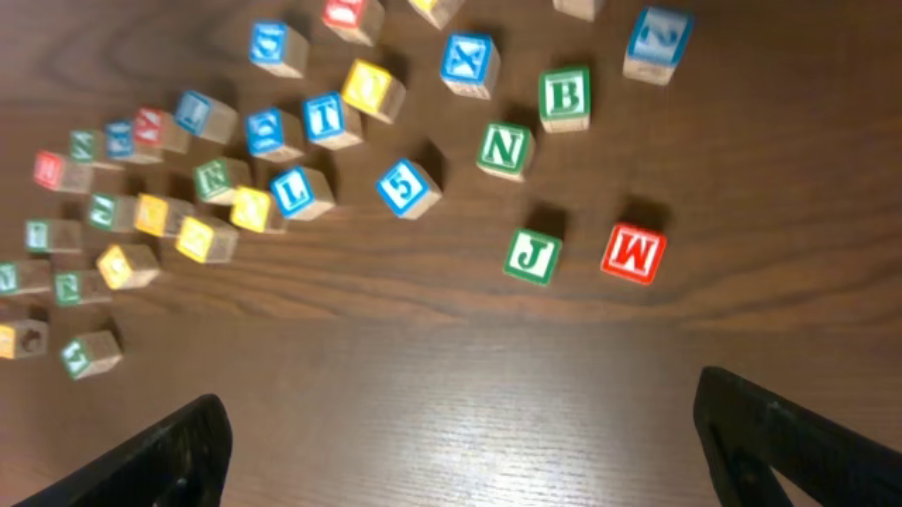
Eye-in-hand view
Looking at the wrist feed, should the fingers be moved up or down to point at the blue-faced cube at (471, 64)?
up
What depth does the camera see the green picture cube at (533, 252) at, in millimeters? Roughly is fine. Leave out the unit.
288
Left or right of the claw is the green picture cube at (533, 252)?
right
